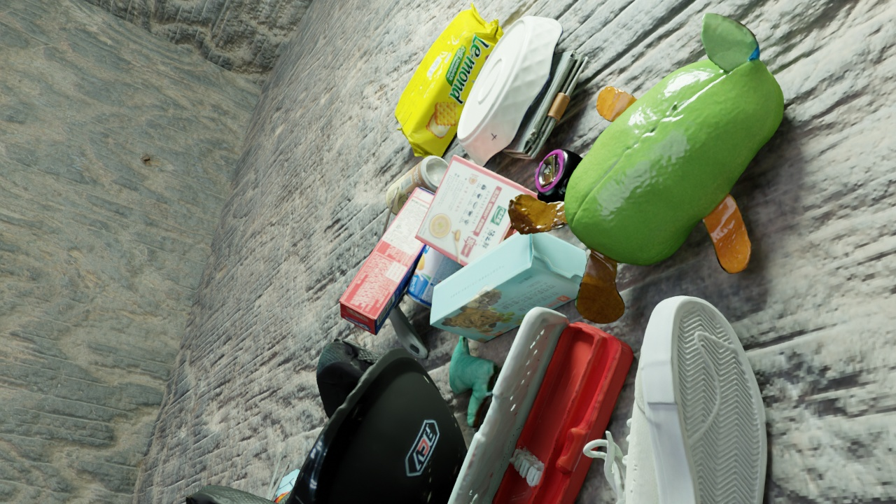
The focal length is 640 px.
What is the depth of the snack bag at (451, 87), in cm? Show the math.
Opposite edges: (477, 10), (412, 149)
Physical span ≈ 24.5 cm
Span in the image = sqrt((477 - 412)^2 + (149 - 10)^2) = 153 px
Depth = focal length * physical span / span in the image = 640 * 24.5 / 153 = 102.5 cm
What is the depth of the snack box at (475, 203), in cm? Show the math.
Opposite edges: (495, 172), (454, 260)
Physical span ≈ 11.5 cm
Span in the image = sqrt((495 - 454)^2 + (260 - 172)^2) = 97 px
Depth = focal length * physical span / span in the image = 640 * 11.5 / 97 = 75.9 cm
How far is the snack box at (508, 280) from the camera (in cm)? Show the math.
Opposite edges: (430, 324), (584, 250)
Physical span ≈ 17.8 cm
Span in the image = sqrt((584 - 430)^2 + (324 - 250)^2) = 171 px
Depth = focal length * physical span / span in the image = 640 * 17.8 / 171 = 66.6 cm
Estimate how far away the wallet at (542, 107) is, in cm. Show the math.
Opposite edges: (576, 52), (518, 158)
Physical span ≈ 14.4 cm
Span in the image = sqrt((576 - 518)^2 + (158 - 52)^2) = 121 px
Depth = focal length * physical span / span in the image = 640 * 14.4 / 121 = 76.2 cm
